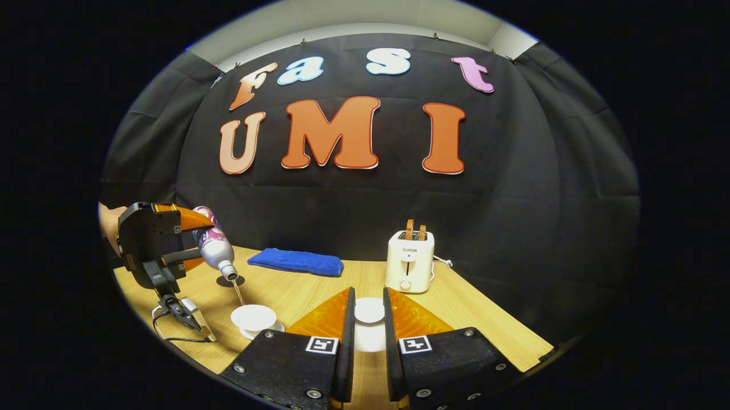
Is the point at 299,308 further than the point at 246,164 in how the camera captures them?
No

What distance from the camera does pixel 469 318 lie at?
288 mm

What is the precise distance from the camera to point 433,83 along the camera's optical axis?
0.53 meters

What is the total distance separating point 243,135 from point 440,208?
0.94 meters

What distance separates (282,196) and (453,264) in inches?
30.22

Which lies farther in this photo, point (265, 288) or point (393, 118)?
point (393, 118)

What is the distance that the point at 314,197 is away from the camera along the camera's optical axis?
26.62 inches

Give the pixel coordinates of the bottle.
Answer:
[215,250]

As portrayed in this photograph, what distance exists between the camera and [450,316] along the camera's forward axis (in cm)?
30.9

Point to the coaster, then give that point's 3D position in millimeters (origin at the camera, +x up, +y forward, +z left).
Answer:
(222, 282), at (-262, 401, 457)

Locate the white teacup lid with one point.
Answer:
(369, 312)

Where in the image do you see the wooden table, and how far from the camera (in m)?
[490, 324], 0.241 m

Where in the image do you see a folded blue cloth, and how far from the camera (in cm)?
(296,260), 63.1 cm

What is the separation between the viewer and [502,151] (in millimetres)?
520

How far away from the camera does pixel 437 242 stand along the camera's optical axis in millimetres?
657

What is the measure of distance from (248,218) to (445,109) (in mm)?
975

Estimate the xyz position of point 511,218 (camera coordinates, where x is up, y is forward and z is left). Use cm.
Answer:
(-3.7, 52.2, -53.8)

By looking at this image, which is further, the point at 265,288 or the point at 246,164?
the point at 246,164

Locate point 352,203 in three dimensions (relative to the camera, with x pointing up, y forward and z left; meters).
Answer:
(0.025, 0.665, 0.052)

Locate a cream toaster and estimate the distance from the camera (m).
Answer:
[410, 262], 0.436 m

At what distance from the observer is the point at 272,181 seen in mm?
679

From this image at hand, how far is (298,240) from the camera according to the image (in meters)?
0.71

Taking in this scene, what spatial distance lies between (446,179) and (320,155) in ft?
1.54
